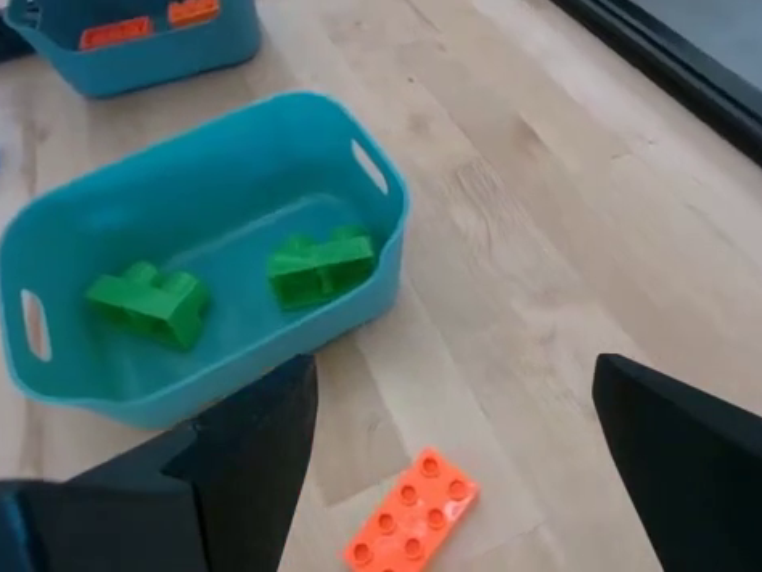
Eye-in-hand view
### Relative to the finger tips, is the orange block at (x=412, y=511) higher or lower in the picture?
In the picture, the orange block at (x=412, y=511) appears lower than the finger tips.

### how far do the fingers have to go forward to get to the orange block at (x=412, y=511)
The orange block at (x=412, y=511) is 0.089 m ahead.

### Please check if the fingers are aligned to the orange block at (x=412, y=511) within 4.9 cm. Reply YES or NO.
NO

